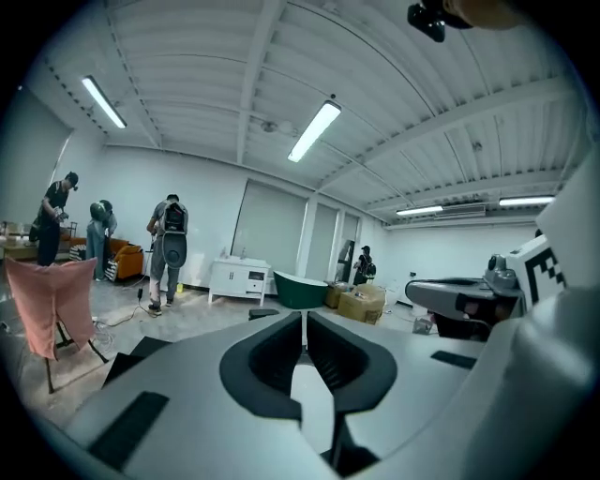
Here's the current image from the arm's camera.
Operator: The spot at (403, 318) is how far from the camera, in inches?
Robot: 104.5 inches
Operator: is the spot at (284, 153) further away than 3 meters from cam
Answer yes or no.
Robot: no
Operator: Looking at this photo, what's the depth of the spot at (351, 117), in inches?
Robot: 54.5 inches
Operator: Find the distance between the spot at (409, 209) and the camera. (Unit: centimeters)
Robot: 297.8 centimeters
